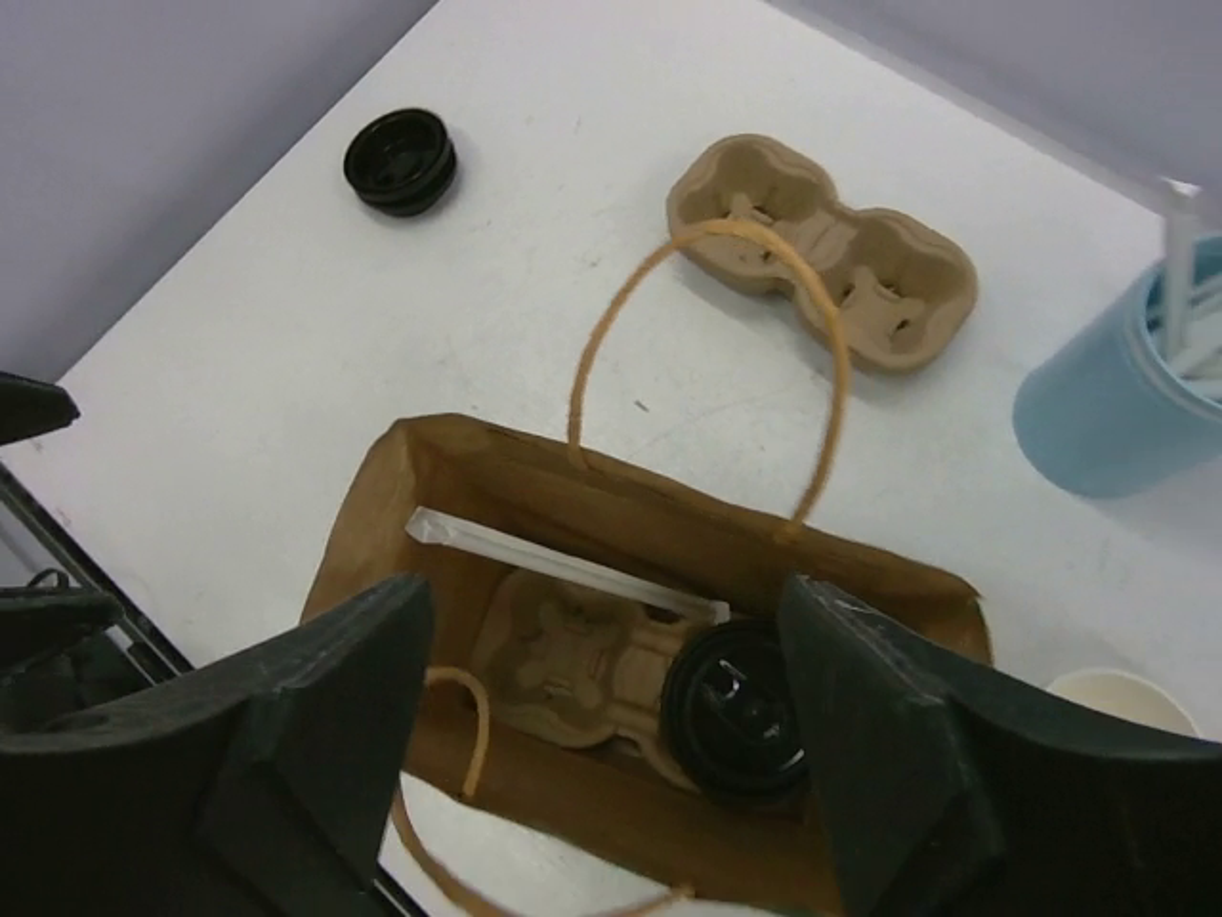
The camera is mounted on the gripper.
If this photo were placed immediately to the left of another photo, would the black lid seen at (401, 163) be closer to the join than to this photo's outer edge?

no

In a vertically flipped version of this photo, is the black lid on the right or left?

left

